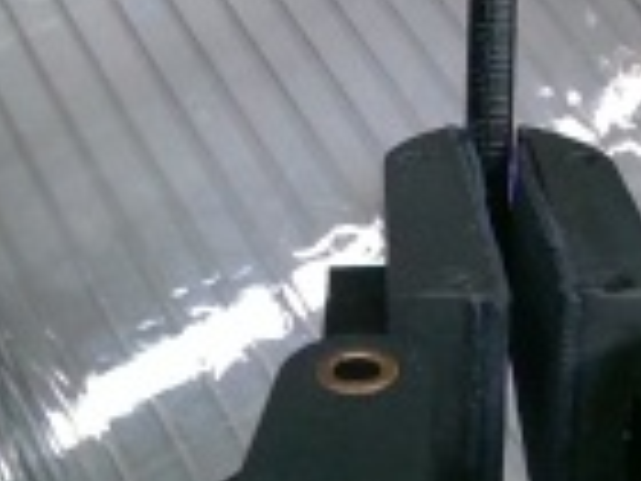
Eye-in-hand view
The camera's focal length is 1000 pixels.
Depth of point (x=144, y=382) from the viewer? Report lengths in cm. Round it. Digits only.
19
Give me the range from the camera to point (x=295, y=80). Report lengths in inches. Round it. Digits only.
8
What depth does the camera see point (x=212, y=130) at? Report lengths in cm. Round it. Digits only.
21
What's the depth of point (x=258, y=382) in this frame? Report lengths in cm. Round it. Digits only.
19
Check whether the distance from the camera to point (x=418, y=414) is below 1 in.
no
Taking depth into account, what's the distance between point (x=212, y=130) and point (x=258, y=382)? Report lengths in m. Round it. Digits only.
0.05
